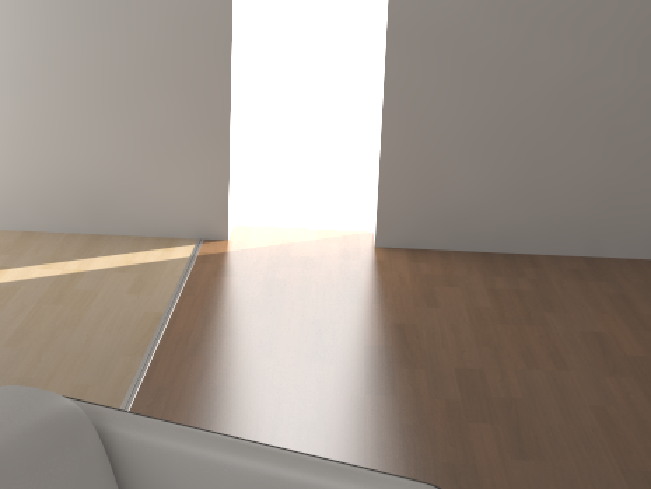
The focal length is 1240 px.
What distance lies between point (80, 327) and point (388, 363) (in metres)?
1.17

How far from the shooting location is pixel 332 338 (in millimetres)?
4651

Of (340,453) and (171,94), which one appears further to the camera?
(171,94)

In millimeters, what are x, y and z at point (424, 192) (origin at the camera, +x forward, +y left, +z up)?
(5882, -473, 245)

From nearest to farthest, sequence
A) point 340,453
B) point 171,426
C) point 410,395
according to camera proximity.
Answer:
point 171,426 < point 340,453 < point 410,395

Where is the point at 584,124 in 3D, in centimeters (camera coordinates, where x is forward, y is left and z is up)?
(578, -122, 56)

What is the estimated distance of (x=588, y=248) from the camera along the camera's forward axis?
5.94m

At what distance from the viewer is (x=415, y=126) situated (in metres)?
5.80

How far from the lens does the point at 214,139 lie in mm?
5836

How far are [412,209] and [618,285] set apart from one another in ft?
3.42

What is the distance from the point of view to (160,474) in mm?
2168

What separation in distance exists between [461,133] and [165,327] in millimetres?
1853

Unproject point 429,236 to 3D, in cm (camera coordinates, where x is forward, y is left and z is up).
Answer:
(594, -50, 4)

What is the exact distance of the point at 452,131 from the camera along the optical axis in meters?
5.80

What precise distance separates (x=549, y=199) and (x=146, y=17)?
2054 mm

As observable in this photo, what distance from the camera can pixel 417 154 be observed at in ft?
19.1

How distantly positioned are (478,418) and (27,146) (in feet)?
9.37

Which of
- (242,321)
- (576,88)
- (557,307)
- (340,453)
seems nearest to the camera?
(340,453)

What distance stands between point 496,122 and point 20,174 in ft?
7.35

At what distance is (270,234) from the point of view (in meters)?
6.10

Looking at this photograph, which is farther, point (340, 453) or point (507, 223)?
point (507, 223)

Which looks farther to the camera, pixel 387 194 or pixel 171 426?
pixel 387 194

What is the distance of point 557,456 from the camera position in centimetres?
369
